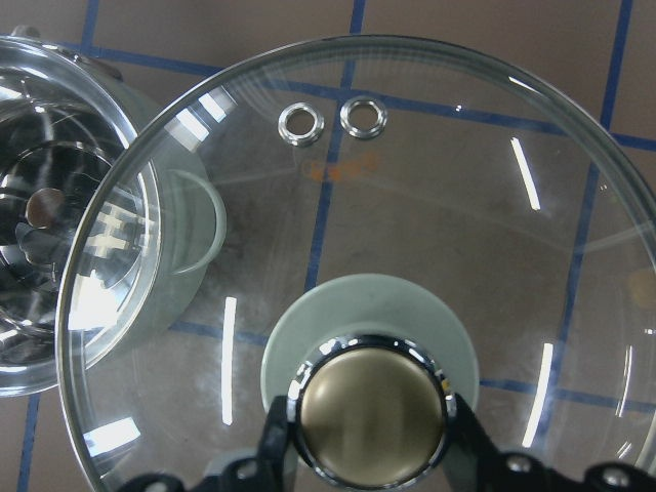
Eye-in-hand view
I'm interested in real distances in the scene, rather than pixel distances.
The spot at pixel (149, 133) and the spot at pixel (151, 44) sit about 12 inches from each other.
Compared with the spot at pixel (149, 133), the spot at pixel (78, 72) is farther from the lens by 5 inches.
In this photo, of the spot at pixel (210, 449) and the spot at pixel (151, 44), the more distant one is the spot at pixel (151, 44).
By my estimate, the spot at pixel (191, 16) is 17 inches from the camera.
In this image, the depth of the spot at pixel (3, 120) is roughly 15 inches.
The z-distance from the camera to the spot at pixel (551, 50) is 17 inches.
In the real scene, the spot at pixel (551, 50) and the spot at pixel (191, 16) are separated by 13 inches, point to point.
